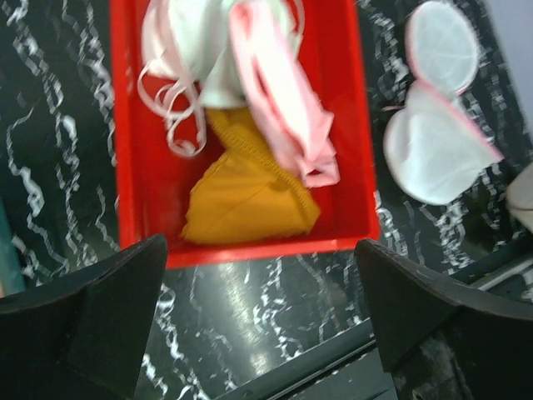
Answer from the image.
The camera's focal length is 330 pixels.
> Relative to the gripper, how far over to the left or right is the smooth pale pink fabric at (293, 121)? A rough figure will do.
Right 3 cm.
> Please tell me the depth of the smooth pale pink fabric at (293, 121) as seen from the camera. A rough figure will do.
Approx. 33 cm.
